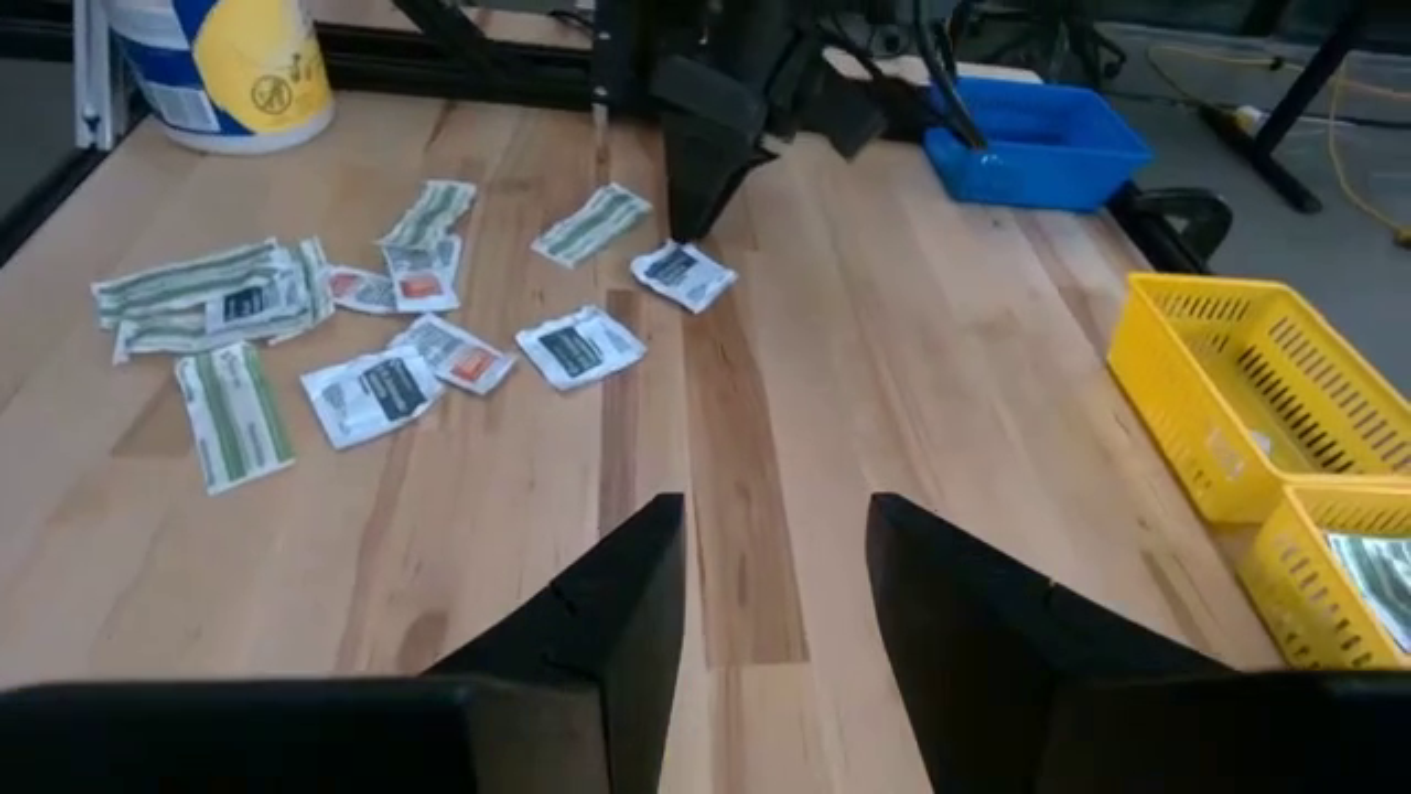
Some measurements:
Looking through the camera, the blue bin is about 524 millimetres away.
The real-world width of the blue bin is close to 165 millimetres.
The depth at the green-striped packet at (237, 426) is 324 millimetres.
